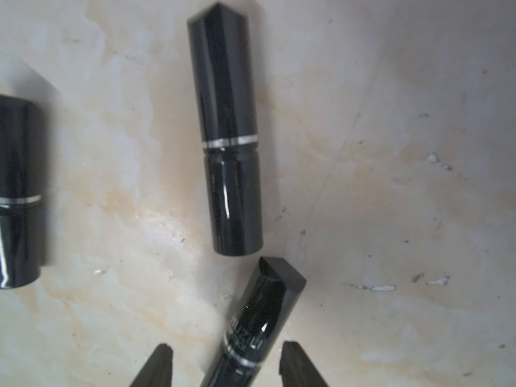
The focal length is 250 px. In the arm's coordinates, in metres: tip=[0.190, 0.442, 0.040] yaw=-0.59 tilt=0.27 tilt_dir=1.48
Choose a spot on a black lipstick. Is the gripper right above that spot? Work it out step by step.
Black lipstick: at (253, 334)
Spot straight below the gripper: (231, 323)
Gap right in the picture: about 0.010 m
Gap up in the picture: about -0.001 m
Picture right, in the arm's axes = (cos(yaw), sin(yaw)) = (cos(-0.59), sin(-0.59)) = (0.831, -0.556)
Picture up, in the arm's axes = (-sin(yaw), cos(yaw)) = (0.556, 0.831)
Move = gap right * picture right + gap up * picture up = 0.010 * (0.831, -0.556) + (-0.001) * (0.556, 0.831) = (0.008, -0.006) m
New position = tip + move = (0.190, 0.442) + (0.008, -0.006) = (0.198, 0.436) m
Length of the move = sqrt(0.008^2 + (-0.006)^2) = 0.010 m
Lined up (within 0.02 m)? 0.010 < 0.02, so yes
